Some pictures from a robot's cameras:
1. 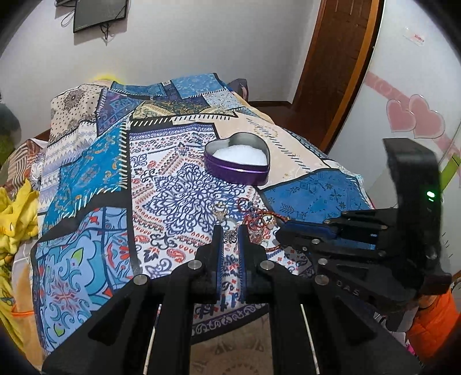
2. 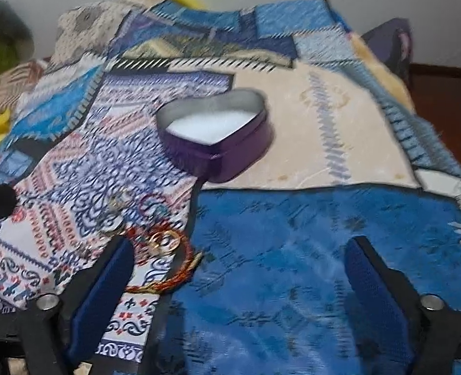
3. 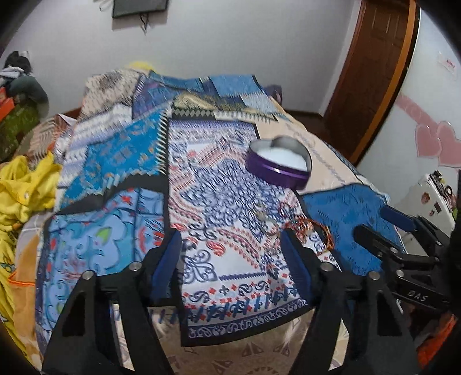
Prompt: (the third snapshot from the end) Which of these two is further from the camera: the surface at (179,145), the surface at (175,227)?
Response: surface at (179,145)

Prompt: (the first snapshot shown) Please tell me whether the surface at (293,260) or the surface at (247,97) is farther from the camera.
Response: surface at (247,97)

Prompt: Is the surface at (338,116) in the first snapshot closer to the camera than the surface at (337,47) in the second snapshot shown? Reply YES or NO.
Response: NO.

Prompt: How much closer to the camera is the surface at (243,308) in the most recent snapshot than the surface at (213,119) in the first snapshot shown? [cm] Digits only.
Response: 24.1

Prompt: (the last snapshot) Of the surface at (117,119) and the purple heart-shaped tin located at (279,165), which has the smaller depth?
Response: purple heart-shaped tin located at (279,165)

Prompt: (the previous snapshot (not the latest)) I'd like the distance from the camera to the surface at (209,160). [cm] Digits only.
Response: 21.6

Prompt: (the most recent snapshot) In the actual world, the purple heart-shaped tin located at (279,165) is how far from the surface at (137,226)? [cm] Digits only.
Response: 17.9

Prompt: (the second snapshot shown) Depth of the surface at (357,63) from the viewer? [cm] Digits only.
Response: 52.5

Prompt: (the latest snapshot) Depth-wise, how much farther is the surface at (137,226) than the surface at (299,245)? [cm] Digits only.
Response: 4.1

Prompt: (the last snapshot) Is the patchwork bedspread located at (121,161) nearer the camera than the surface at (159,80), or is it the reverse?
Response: patchwork bedspread located at (121,161)

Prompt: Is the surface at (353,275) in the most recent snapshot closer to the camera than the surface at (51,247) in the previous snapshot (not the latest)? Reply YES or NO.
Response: YES.

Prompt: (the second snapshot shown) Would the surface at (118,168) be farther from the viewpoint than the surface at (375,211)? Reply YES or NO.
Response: YES.

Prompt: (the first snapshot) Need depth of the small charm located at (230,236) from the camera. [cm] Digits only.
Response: 19.0

